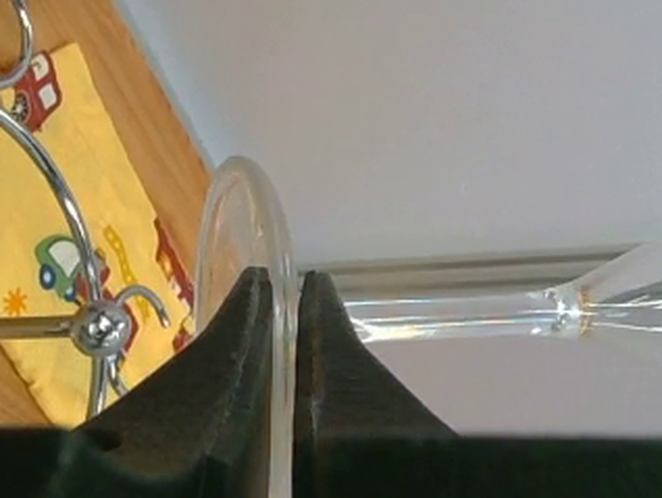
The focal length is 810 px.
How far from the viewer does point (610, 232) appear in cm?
79.5

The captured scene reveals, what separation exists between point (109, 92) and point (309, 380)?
2.069ft

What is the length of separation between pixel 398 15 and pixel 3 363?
41.0 centimetres

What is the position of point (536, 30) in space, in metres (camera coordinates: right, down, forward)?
(0.168, -0.179, 0.653)

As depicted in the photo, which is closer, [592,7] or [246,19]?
[592,7]

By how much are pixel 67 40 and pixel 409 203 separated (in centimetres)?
37.0

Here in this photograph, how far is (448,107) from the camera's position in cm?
73.1

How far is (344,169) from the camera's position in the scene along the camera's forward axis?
32.21 inches

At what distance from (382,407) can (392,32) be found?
635mm

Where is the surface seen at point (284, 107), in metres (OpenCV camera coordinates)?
(-0.045, -0.137, 0.775)

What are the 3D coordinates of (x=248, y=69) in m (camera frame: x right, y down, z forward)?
(-0.077, -0.168, 0.750)

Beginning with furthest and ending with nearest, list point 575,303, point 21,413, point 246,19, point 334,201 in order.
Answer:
point 334,201 → point 246,19 → point 21,413 → point 575,303

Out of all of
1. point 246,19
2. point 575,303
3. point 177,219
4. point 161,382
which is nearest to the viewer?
point 161,382

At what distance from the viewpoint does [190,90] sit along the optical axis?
785 mm

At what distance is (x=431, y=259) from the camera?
876 mm

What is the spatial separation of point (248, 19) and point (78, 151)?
0.643 ft

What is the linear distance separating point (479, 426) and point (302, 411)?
899 millimetres

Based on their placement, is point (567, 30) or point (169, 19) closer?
point (567, 30)

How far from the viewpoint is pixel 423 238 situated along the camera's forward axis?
86.4cm

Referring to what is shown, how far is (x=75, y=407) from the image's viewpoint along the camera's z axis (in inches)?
24.11

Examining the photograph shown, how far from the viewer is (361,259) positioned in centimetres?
91.2

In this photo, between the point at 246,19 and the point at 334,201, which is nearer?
the point at 246,19

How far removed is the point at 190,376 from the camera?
94 millimetres
